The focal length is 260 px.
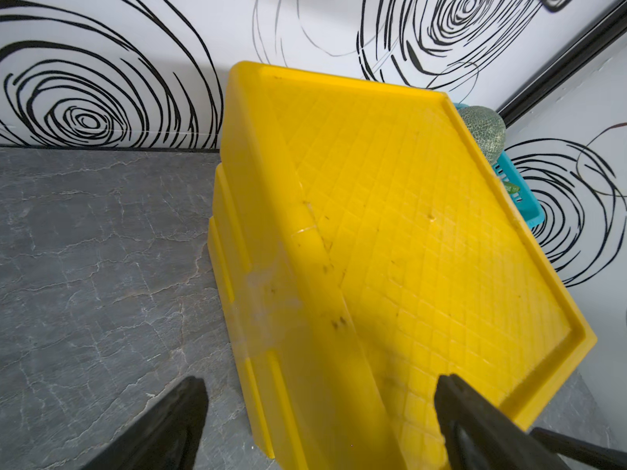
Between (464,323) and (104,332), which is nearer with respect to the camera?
(464,323)

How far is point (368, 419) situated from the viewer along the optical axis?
0.292 feet

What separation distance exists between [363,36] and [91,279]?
409mm

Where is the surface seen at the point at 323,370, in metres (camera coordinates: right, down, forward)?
(0.004, 0.047, 0.098)

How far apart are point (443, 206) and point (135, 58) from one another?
0.331 meters

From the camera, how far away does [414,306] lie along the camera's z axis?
0.124 m

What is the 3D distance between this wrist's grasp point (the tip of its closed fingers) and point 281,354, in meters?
0.043

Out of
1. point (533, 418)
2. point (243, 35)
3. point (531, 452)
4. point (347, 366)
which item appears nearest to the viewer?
point (531, 452)

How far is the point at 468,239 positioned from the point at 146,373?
293 millimetres

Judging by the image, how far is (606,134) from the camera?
18.74 inches

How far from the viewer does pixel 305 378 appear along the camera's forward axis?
11.3 cm

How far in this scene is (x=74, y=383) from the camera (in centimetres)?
22.9

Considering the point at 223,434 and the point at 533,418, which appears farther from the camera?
the point at 223,434

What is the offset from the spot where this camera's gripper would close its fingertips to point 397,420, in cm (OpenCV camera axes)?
(3.0, 1.5, 0.4)

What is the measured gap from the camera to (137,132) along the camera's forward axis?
34.7cm

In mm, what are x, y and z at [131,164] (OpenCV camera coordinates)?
(-221, -80, 325)

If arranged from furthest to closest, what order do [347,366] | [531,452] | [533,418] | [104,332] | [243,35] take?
1. [243,35]
2. [104,332]
3. [533,418]
4. [347,366]
5. [531,452]

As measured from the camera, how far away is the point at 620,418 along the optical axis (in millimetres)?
501

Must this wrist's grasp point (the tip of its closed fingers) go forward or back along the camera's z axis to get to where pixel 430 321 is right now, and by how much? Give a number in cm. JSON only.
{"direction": "forward", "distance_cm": 3.0}

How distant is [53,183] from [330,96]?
31.1 centimetres

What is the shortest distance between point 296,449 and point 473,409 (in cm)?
9.8

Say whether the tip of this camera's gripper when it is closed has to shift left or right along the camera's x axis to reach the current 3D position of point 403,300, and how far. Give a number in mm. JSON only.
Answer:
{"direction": "right", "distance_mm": 40}

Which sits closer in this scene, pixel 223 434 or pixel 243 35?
pixel 223 434

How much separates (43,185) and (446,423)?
1.295 ft

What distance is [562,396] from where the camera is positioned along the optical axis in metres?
0.455

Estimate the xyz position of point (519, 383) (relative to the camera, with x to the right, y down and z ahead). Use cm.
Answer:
(10.5, 7.1, 13.1)

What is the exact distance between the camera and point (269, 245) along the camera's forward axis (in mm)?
126
